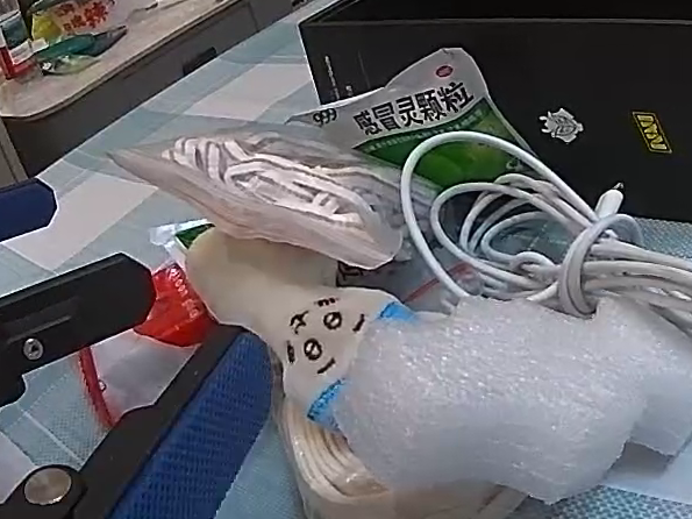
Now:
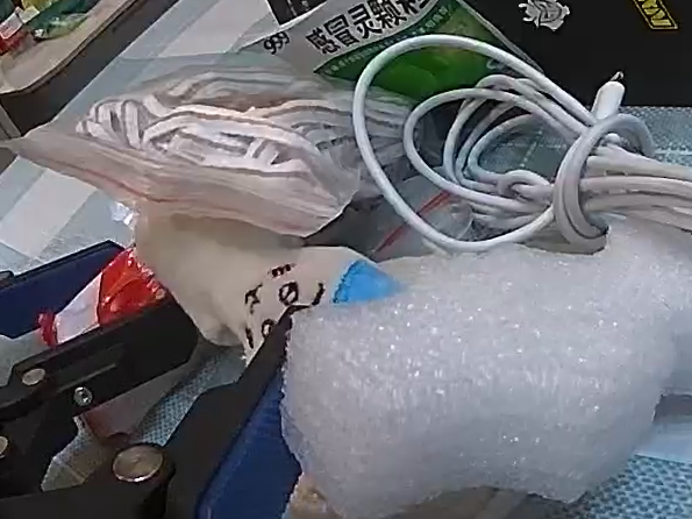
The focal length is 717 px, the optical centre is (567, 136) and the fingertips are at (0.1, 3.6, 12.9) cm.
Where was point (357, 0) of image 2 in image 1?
[406, 93]
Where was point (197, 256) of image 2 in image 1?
[247, 284]
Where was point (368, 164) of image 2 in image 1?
[410, 228]
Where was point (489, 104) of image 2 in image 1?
[503, 198]
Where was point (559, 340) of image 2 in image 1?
[565, 377]
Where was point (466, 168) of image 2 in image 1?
[479, 248]
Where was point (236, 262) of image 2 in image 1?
[283, 293]
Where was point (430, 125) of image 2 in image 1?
[450, 210]
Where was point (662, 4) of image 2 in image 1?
[661, 131]
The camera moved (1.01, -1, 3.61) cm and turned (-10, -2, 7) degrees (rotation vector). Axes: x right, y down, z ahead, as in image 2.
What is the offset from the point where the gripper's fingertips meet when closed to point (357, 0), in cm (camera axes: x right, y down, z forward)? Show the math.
Match in image 1: (406, 93)
Lens distortion: too large to triangulate
Depth ≈ 18.4 cm
Right of the camera ≈ -5.6 cm
Down from the camera ≈ -3.6 cm
From the fingertips = (right, down, depth) − fingertips = (-5.6, -3.6, 18.4) − (0.1, 3.6, 12.9) = (-5.7, -7.2, 5.5) cm
Between the fingers? no
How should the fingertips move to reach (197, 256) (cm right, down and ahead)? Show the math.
Match in image 1: (247, 284)
Lens distortion: too large to triangulate
Depth ≈ 15.0 cm
Right of the camera ≈ -8.7 cm
Down from the camera ≈ 2.8 cm
From the fingertips = (right, down, depth) − fingertips = (-8.7, 2.8, 15.0) − (0.1, 3.6, 12.9) = (-8.8, -0.8, 2.1) cm
Between the fingers? no
